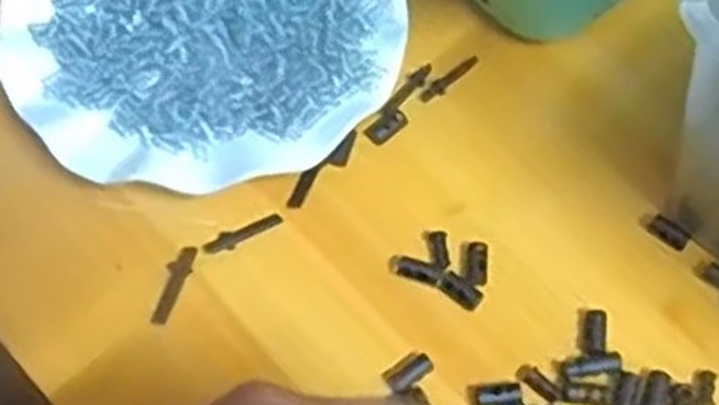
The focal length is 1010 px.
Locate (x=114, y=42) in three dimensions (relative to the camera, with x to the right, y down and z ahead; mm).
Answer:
(-113, -74, 477)

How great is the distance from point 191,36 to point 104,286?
0.407 feet

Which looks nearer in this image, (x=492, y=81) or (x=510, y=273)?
(x=510, y=273)

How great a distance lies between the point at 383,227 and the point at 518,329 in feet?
0.245

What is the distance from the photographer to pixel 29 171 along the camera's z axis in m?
0.453

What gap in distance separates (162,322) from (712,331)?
232mm

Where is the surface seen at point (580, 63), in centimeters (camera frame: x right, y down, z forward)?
(11.0, -6.9, 49.4)

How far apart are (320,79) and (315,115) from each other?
2.0cm

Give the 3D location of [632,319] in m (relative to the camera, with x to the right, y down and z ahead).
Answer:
(0.117, 0.050, 0.426)

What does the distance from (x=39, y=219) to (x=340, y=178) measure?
130 millimetres

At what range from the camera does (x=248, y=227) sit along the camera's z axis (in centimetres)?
44.6

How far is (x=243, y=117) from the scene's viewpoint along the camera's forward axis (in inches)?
18.19

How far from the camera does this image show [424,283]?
1.422 feet

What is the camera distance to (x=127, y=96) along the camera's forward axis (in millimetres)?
465

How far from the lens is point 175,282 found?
0.436 meters

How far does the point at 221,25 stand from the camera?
48.2cm

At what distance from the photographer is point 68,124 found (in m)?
0.450

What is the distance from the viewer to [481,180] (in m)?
0.466

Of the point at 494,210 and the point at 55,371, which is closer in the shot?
the point at 55,371

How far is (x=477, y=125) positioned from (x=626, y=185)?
2.99 inches

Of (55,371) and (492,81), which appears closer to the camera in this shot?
(55,371)
